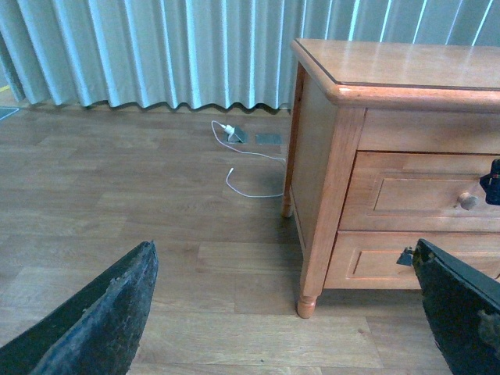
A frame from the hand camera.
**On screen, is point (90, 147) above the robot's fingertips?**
yes

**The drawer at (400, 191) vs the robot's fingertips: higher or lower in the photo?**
higher

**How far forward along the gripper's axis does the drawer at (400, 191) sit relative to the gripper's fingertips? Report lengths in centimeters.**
33.8

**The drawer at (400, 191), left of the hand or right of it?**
right

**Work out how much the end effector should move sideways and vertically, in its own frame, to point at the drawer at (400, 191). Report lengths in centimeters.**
22.5 right; 17.1 down

